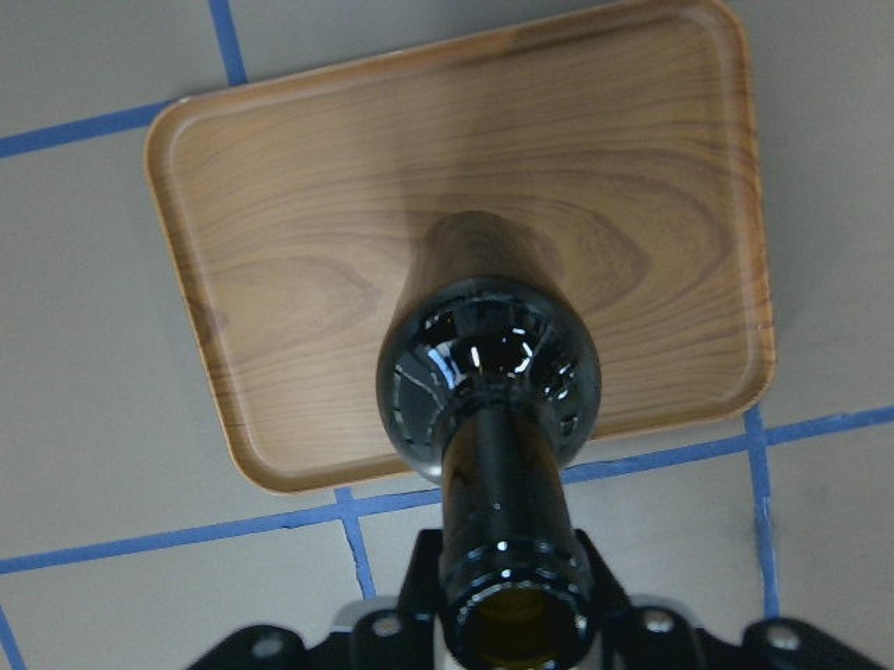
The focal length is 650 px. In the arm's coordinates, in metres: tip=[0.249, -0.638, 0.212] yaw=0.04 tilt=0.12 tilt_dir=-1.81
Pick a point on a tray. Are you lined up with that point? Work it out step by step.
Tray: pixel (597, 126)
Going straight down, the gripper lands at: (485, 357)
Gap right in the image ≈ 0.057 m
Gap up in the image ≈ 0.125 m
Image right, in the arm's axes = (cos(yaw), sin(yaw)) = (cos(0.04), sin(0.04)) = (0.999, 0.040)
Image up, in the arm's axes = (-sin(yaw), cos(yaw)) = (-0.040, 0.999)
Move = gap right × image right + gap up × image up = 0.057 × (0.999, 0.040) + 0.125 × (-0.040, 0.999) = (0.052, 0.127) m
New position = tip + move = (0.249, -0.638) + (0.052, 0.127) = (0.301, -0.511) m
Length of the move = √(0.052² + 0.127²) = 0.137 m
Lined up (within 0.02 m)? 0.137 ≥ 0.02, so no
